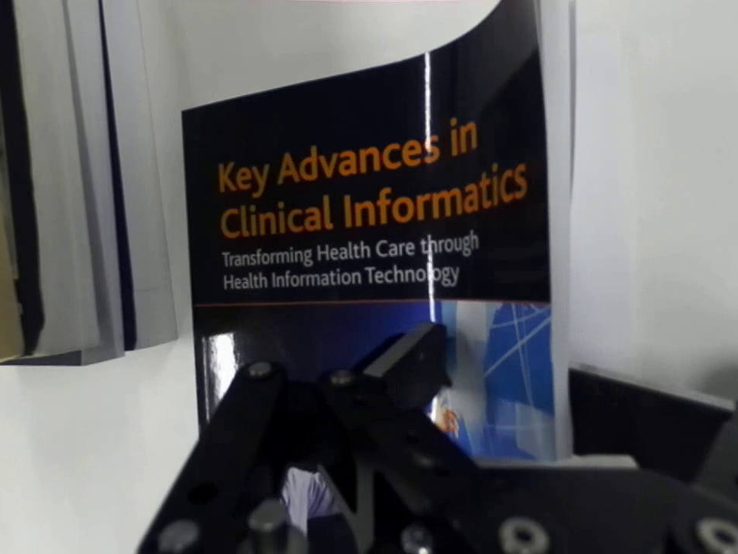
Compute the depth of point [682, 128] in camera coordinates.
Approximately 141 mm.

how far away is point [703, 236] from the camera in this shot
Approximately 140 mm.

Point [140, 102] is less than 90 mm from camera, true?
No.

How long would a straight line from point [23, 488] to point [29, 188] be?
Approximately 181 mm.

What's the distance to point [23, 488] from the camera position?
Approximately 274 mm.

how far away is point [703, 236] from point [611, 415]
Approximately 54 mm.

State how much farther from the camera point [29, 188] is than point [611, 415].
Approximately 43 mm.

